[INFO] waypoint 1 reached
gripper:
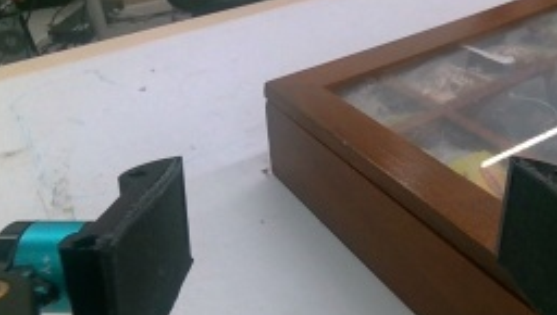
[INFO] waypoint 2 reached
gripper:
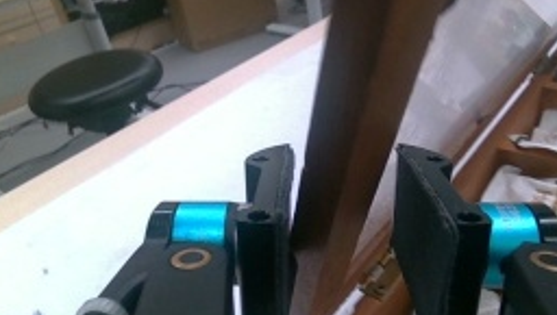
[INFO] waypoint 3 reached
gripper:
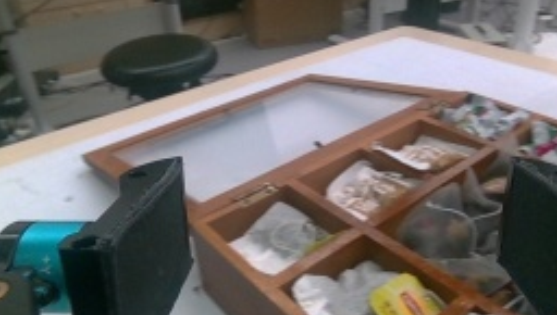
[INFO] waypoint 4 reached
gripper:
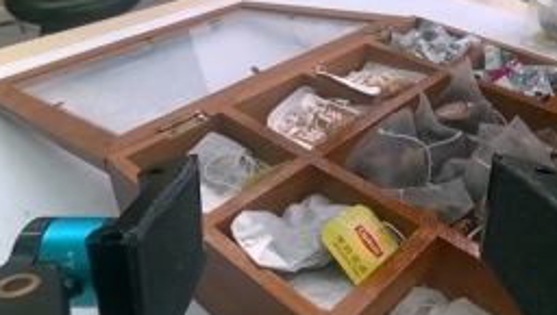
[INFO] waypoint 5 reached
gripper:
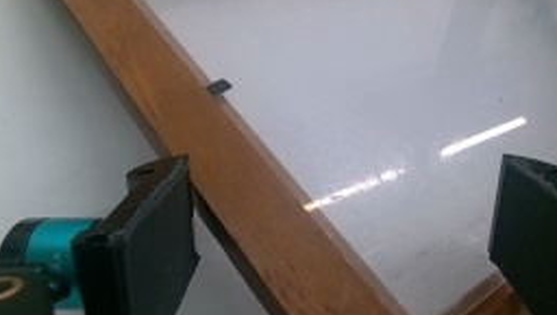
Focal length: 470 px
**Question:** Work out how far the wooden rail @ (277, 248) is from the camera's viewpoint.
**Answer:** 94 mm.

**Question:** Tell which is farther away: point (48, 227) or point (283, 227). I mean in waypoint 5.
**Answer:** Point (283, 227).

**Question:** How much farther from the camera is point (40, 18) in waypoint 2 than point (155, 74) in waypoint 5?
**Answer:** 1855 mm.

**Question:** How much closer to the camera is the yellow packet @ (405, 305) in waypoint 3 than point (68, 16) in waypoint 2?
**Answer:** 1798 mm.

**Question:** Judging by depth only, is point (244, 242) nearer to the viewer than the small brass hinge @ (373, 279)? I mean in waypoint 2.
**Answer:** Yep.

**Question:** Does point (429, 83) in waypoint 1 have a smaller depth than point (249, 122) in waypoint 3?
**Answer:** Yep.

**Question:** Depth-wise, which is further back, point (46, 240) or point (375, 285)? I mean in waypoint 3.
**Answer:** Point (375, 285).

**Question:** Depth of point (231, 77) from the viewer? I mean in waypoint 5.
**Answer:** 165 mm.

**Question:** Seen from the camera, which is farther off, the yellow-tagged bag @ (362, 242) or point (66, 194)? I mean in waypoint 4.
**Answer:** Point (66, 194).

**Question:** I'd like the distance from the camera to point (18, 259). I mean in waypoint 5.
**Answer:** 73 mm.

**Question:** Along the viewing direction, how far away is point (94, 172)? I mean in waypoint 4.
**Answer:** 291 mm.

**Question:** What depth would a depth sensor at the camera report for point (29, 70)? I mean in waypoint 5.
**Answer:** 150 mm.

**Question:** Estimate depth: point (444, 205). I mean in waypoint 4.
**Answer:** 194 mm.

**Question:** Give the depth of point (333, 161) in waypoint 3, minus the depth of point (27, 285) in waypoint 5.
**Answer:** 237 mm.

